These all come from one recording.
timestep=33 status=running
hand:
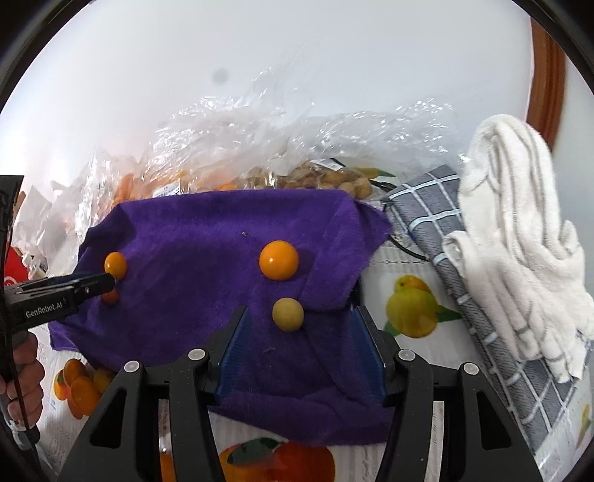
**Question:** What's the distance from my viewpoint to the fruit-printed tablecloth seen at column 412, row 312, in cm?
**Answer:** 17.8

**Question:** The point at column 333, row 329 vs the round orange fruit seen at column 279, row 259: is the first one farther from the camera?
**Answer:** no

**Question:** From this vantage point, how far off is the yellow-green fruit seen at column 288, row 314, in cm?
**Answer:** 15.8

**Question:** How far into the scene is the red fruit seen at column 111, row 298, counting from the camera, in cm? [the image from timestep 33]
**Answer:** 17.8

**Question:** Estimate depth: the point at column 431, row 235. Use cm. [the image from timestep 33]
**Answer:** 18.9

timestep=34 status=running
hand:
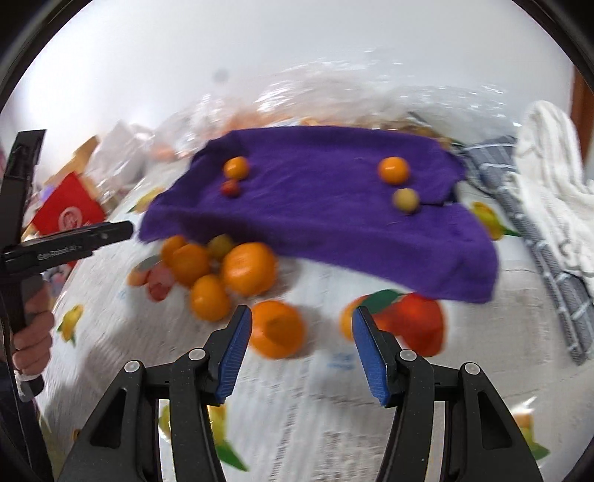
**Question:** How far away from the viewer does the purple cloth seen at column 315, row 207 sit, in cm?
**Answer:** 23.2

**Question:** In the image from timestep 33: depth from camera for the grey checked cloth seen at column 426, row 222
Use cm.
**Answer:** 19.8

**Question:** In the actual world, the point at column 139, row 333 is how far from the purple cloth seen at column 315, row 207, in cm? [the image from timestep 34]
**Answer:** 21.9

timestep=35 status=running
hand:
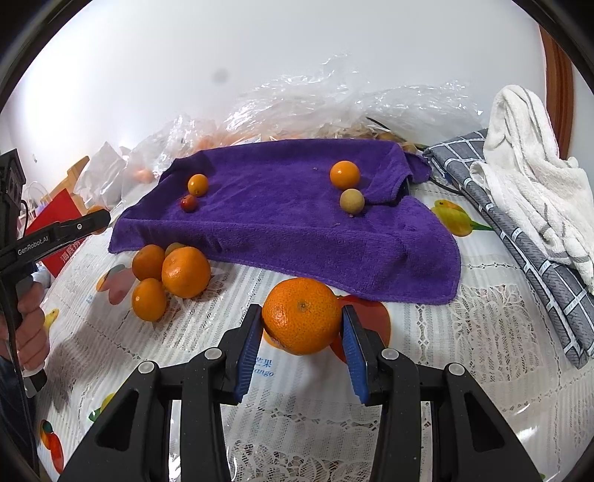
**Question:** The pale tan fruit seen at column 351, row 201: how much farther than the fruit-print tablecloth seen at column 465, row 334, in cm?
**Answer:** 8.6

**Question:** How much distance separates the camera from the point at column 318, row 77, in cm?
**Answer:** 28.9

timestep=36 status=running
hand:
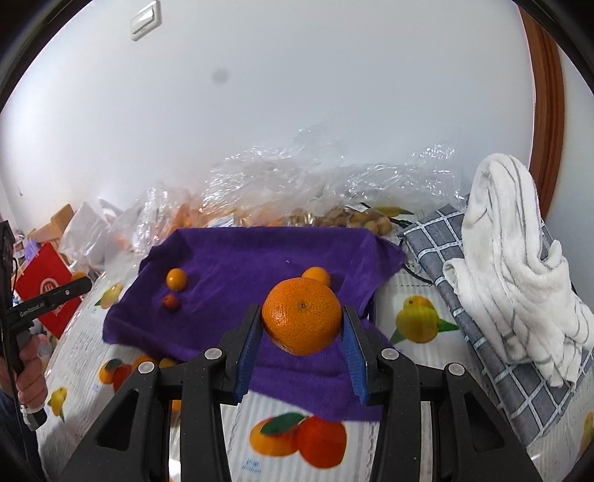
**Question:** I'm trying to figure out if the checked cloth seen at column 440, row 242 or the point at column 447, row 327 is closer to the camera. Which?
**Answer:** point at column 447, row 327

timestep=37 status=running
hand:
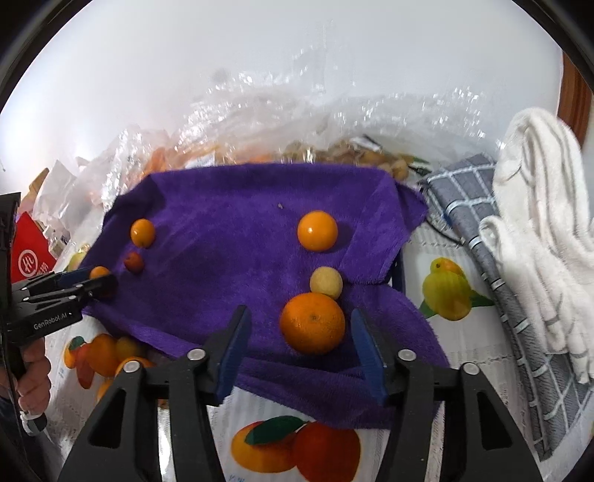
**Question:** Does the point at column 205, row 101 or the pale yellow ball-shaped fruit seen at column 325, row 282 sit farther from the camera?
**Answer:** point at column 205, row 101

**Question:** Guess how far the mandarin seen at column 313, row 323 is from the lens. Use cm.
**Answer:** 12.9

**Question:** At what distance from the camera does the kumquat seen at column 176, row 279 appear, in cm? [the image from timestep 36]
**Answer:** 28.5

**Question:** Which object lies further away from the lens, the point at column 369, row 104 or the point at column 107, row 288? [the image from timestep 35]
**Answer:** point at column 369, row 104

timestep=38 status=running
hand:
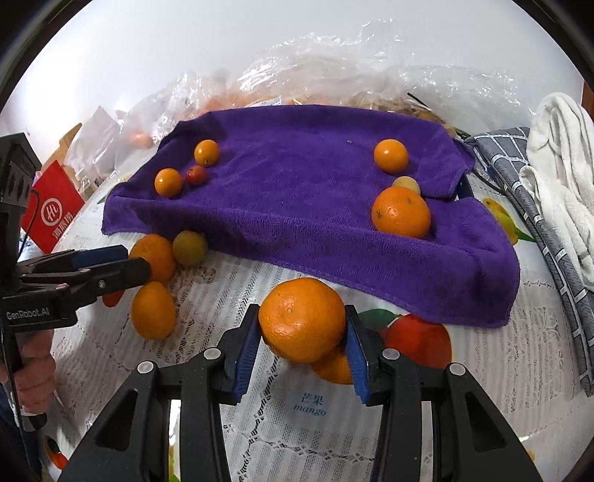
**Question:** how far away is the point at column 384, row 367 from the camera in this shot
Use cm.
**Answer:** 7.1

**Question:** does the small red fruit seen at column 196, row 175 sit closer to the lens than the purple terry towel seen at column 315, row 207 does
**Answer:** no

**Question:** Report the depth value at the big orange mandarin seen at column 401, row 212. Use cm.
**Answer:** 13.1

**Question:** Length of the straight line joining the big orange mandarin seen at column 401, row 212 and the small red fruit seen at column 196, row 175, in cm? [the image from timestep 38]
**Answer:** 19.1

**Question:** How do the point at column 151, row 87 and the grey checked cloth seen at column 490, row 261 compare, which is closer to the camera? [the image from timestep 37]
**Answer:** grey checked cloth seen at column 490, row 261

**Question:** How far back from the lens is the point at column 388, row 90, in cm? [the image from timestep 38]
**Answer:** 22.5

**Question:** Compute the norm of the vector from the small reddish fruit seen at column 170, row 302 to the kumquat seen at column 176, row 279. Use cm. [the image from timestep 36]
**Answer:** 3.7

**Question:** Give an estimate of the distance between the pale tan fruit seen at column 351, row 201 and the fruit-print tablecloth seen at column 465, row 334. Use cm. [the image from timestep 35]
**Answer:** 14.7

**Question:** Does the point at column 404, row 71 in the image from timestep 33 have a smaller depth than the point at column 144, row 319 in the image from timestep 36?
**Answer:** yes

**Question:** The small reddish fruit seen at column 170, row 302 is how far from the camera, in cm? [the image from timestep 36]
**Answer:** 26.2

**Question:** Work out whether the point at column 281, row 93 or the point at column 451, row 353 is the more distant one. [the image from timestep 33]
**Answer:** point at column 281, row 93

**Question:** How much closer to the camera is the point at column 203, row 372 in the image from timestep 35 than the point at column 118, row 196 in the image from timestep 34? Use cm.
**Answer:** 35.5

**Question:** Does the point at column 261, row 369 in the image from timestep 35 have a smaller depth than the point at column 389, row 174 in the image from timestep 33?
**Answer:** yes

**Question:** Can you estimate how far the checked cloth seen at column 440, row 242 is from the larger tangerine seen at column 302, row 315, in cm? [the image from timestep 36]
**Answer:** 23.5

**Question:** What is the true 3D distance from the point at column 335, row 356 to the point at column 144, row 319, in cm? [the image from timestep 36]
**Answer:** 25.9

